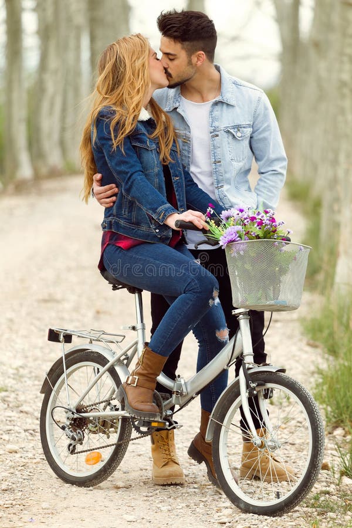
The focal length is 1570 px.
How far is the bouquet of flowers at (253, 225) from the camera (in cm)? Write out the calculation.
Edge pixels: (208, 230), (289, 230)
True size ≈ 34.7 cm
Size in pixels = 289 - 208 = 81 px
Distance from the camera = focal length · true size / size in pixels = 1570 · 34.7 / 81 = 672.6 cm
